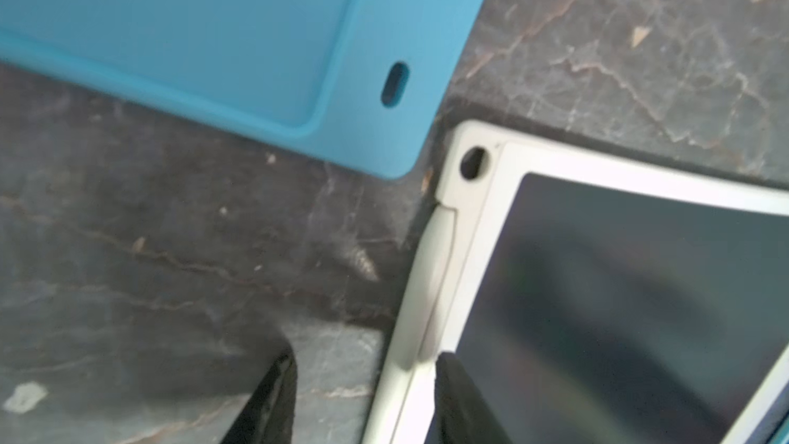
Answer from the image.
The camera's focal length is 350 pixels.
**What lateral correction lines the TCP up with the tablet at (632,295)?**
right: 9.3 cm

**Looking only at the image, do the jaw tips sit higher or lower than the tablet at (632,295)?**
lower

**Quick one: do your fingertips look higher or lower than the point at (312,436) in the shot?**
higher

